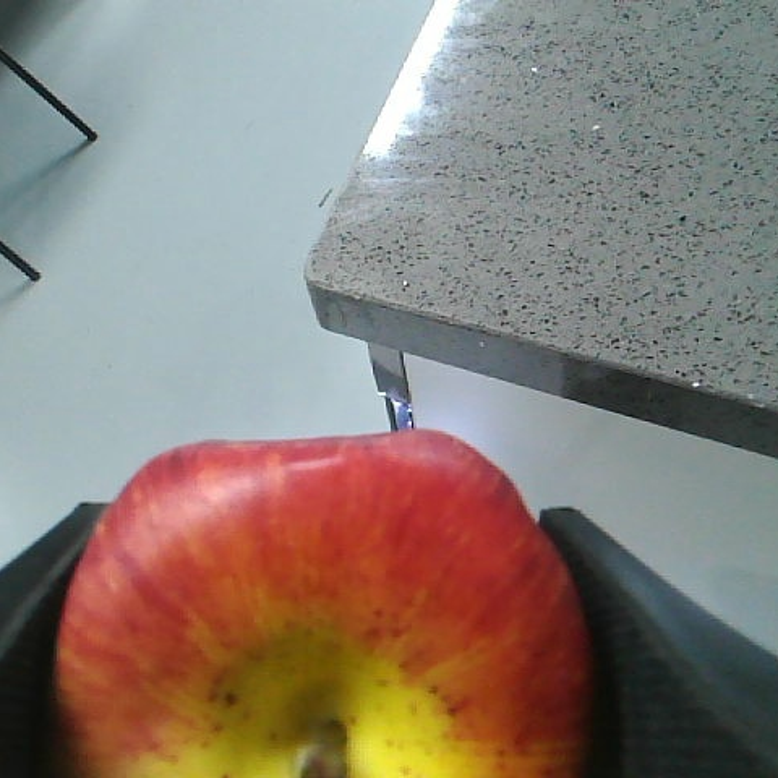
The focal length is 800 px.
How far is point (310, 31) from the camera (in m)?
1.734
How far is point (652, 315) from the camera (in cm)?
31.6
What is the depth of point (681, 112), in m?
0.365
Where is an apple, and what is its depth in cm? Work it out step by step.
Location: (328, 607)
Endpoints: (65, 603), (577, 603)
Size in the image = 577 - 65 = 512 px
Actual size ≈ 5.7 cm
Depth = focal length · actual size / size in the image = 800 · 5.7 / 512 = 8.9 cm
